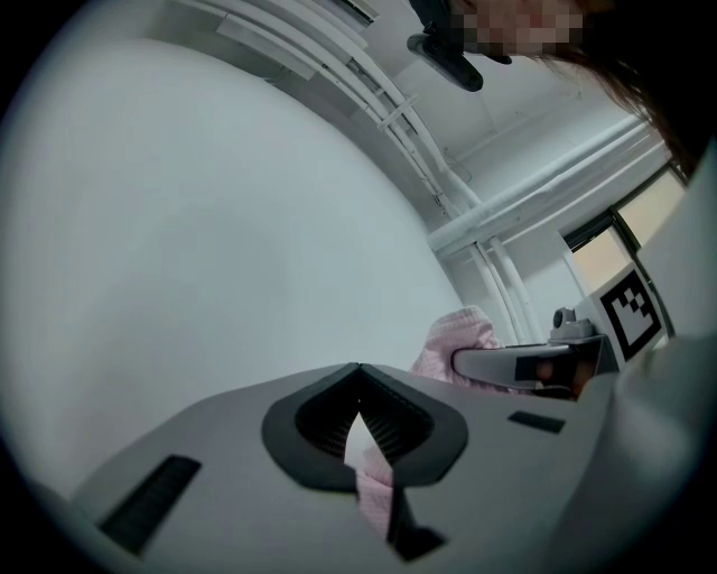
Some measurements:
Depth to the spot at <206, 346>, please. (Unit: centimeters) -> Depth: 15.0 centimeters.
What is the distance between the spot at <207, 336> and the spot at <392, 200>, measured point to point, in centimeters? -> Roughly 122.3 centimeters.
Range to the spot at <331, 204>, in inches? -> The camera is 19.0 inches from the spot at <331, 204>.
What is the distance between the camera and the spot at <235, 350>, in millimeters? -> I'd say 174 millimeters.
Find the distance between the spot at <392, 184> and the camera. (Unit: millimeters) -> That's 1384 millimeters.
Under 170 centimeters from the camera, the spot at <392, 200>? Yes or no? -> Yes.
